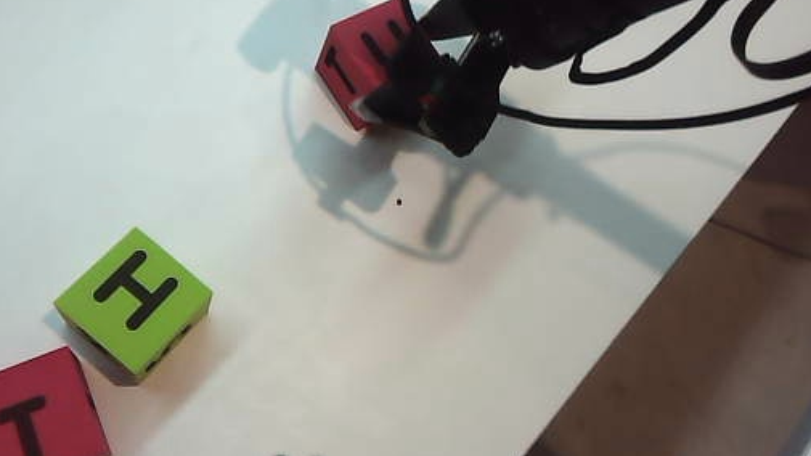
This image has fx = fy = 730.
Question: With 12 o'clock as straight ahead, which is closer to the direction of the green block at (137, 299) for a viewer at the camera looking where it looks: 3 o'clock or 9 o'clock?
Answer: 9 o'clock.

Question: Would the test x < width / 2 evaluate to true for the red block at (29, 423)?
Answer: Yes.

